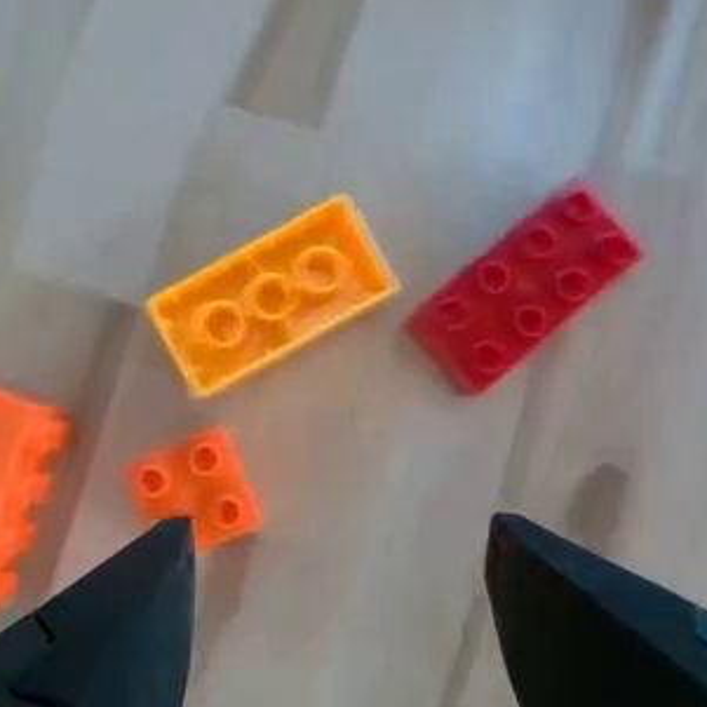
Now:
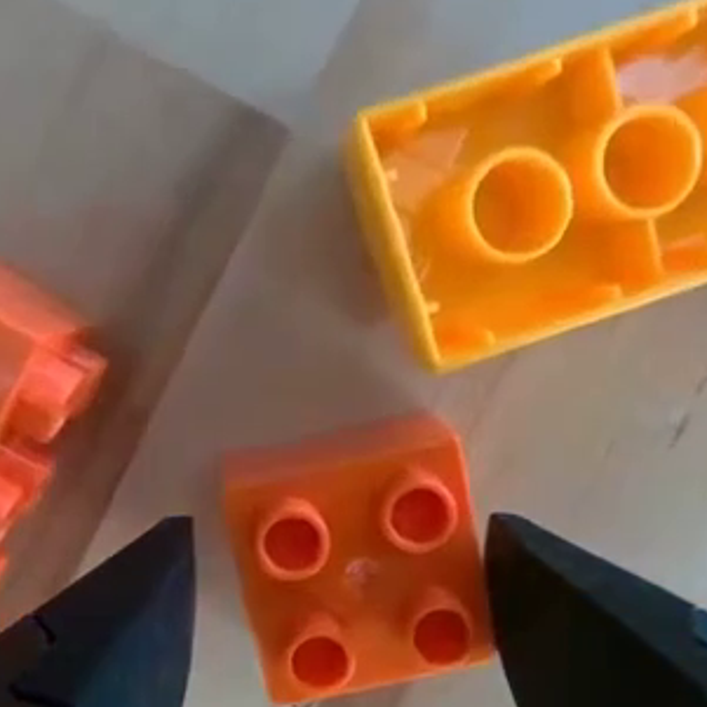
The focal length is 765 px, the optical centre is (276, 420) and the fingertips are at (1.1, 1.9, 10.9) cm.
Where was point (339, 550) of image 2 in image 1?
[173, 481]
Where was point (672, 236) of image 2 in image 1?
[297, 323]
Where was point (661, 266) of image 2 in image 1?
[291, 337]
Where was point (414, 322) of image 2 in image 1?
[183, 377]
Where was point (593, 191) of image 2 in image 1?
[251, 312]
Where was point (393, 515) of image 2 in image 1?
[193, 461]
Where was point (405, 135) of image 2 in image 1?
[175, 304]
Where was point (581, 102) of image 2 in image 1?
[241, 278]
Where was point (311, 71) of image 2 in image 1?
[143, 282]
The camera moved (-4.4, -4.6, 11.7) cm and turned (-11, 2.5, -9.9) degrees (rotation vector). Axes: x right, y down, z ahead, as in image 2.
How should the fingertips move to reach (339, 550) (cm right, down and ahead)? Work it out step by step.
In image 1: (173, 481)
Lens distortion: small
With the camera's turn undone = (173, 481) rotated by (11, -2.5, 9.9) degrees = (142, 312)
Parallax in y = 312 − 550 = -238 px
Pixels from centre = 312 − 420 = -108 px
Depth = (focal length × move down − pixels from centre × move ahead) ÷ parallax = (765 × (-4.6) − (-108) × 11.7) ÷ (-238) = (-3519 − (-1263.6)) ÷ (-238) = -2255.4 ÷ (-238) = 9.5 cm
Right of the camera = (x − centre x) × depth ÷ focal length = (339 − 276) × 9.5 ÷ 765 = 0.8 cm
Down from the camera = (y − centre y) × depth ÷ focal length = (550 − 420) × 9.5 ÷ 765 = 1.6 cm
From the fingertips = (right, down, depth) − fingertips = (0.8, 1.6, 9.5) − (1.1, 1.9, 10.9) = (-0.3, -0.3, -1.4) cm
Would closing now pinch that exact spot? yes
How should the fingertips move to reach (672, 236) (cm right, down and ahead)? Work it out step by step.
In image 1: (297, 323)
Lens distortion: small
With the camera's turn undone = (297, 323) rotated by (11, -2.5, 9.9) degrees = (294, 171)
Parallax in x = 294 − 672 = -378 px
Pixels from centre = 294 − 276 = 18 px
Depth = (focal length × move right − pixels from centre × move ahead) ÷ parallax = (765 × (-4.4) − 18 × 11.7) ÷ (-378) = (-3366 − 210.6) ÷ (-378) = -3576.6 ÷ (-378) = 9.5 cm
Right of the camera = (x − centre x) × depth ÷ focal length = (672 − 276) × 9.5 ÷ 765 = 4.9 cm
Down from the camera = (y − centre y) × depth ÷ focal length = (236 − 420) × 9.5 ÷ 765 = -2.3 cm
From the fingertips = (right, down, depth) − fingertips = (4.9, -2.3, 9.5) − (1.1, 1.9, 10.9) = (3.8, -4.2, -1.4) cm
Would closing now pinch that exact spot? no
